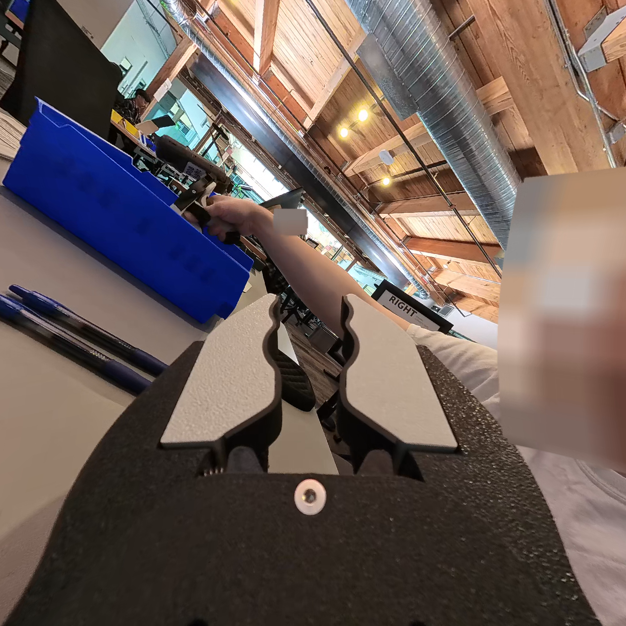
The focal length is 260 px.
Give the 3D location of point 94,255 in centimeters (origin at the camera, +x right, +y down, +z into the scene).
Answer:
(-26.3, -6.9, 31.5)

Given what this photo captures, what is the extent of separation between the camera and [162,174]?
492.7cm

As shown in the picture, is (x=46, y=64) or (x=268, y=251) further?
(x=46, y=64)

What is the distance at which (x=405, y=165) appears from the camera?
14.863 ft

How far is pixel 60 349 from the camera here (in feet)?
0.589

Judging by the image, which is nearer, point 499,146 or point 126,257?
point 126,257

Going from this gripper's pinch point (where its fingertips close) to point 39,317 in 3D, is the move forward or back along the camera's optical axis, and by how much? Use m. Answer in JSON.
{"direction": "forward", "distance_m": 0.033}

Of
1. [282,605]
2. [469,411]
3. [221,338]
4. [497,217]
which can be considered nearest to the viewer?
[282,605]

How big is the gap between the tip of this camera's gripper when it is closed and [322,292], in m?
0.302

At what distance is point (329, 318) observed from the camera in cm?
45.7

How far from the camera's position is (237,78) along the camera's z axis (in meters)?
4.788

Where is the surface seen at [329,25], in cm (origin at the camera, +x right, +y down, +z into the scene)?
(21.4, -367.1, 335.4)

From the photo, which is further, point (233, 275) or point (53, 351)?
point (233, 275)

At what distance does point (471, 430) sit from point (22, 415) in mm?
200

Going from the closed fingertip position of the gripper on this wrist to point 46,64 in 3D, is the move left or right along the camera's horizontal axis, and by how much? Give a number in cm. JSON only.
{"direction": "left", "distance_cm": 79.5}

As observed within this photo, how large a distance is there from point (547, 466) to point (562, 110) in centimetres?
277.0

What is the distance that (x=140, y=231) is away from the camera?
0.322 meters

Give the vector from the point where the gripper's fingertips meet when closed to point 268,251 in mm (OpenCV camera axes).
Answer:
(-78, -103, 325)

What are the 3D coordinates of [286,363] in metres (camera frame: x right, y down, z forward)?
(-0.045, 0.085, 0.446)

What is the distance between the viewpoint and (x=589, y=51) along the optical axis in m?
1.701

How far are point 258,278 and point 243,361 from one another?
1.453 metres

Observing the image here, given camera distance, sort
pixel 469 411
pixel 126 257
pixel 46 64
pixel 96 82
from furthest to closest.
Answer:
pixel 96 82 > pixel 46 64 > pixel 126 257 > pixel 469 411

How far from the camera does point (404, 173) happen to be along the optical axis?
15.278ft

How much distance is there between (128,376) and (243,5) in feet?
20.801

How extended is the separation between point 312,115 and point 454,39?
109.28 inches

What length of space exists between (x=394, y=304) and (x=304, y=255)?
47.4cm

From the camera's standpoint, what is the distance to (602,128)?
194.4 cm
